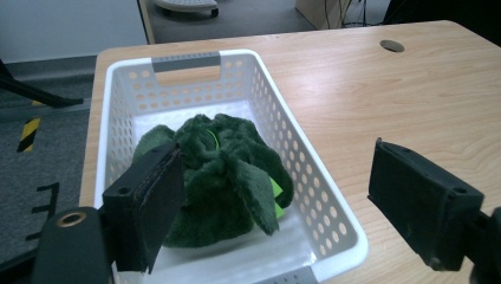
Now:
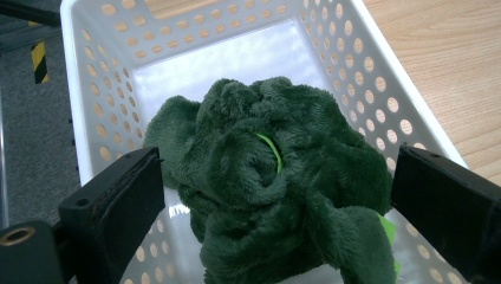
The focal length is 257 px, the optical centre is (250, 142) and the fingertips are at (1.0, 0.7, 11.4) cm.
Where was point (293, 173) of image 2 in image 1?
[224, 148]
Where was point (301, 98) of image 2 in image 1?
[235, 120]
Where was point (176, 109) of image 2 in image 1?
[162, 130]
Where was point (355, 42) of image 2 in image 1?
[272, 105]
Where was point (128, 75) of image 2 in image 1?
[131, 118]
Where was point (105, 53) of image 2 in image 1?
[123, 103]
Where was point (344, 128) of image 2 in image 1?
[256, 135]
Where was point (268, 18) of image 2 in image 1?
[230, 97]
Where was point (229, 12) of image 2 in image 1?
[206, 89]
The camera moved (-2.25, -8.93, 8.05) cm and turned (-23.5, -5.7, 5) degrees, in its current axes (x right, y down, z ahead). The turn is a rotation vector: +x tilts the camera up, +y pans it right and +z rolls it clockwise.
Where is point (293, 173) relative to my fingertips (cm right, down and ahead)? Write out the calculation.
In image 1: (224, 148)
Lens distortion: small
With the camera's turn undone = (224, 148) rotated by (23.5, 5.7, -5) degrees = (245, 39)
Shift in y = 39 − 173 = -134 px
Pixels from centre = 39 − 142 = -103 px
Depth = (focal length × move down − pixels from centre × move ahead) ÷ shift = (257 × (-8.93) − (-103) × 8.05) ÷ (-134) = (-2295.01 − (-829.15)) ÷ (-134) = -1465.86 ÷ (-134) = 10.9 cm
Right of the camera = (x − centre x) × depth ÷ focal length = (293 − 250) × 10.9 ÷ 257 = 1.8 cm
Down from the camera = (y − centre y) × depth ÷ focal length = (173 − 142) × 10.9 ÷ 257 = 1.3 cm
From the fingertips = (right, down, depth) − fingertips = (1.8, 1.3, 10.9) − (1.0, 0.7, 11.4) = (0.8, 0.6, -0.5) cm
Between the fingers? yes
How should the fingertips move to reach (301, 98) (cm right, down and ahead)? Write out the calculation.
In image 1: (235, 120)
Lens distortion: small
With the camera's turn undone = (235, 120) rotated by (23.5, 5.7, -5) degrees = (253, 4)
Shift in y = 4 − 98 = -94 px
Pixels from centre = 4 − 142 = -138 px
Depth = (focal length × move down − pixels from centre × move ahead) ÷ shift = (257 × (-8.93) − (-138) × 8.05) ÷ (-94) = (-2295.01 − (-1110.9)) ÷ (-94) = -1184.11 ÷ (-94) = 12.6 cm
Right of the camera = (x − centre x) × depth ÷ focal length = (301 − 250) × 12.6 ÷ 257 = 2.5 cm
Down from the camera = (y − centre y) × depth ÷ focal length = (98 − 142) × 12.6 ÷ 257 = -2.2 cm
From the fingertips = (right, down, depth) − fingertips = (2.5, -2.2, 12.6) − (1.0, 0.7, 11.4) = (1.5, -2.9, 1.2) cm
Between the fingers? no
